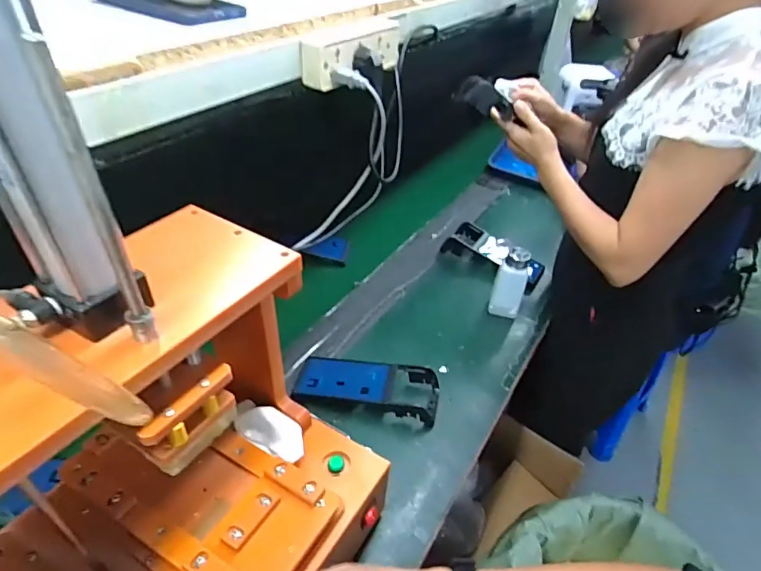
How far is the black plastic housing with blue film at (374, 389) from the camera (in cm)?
72.8
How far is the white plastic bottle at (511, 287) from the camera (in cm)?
87.5
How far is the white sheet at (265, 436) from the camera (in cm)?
50.7
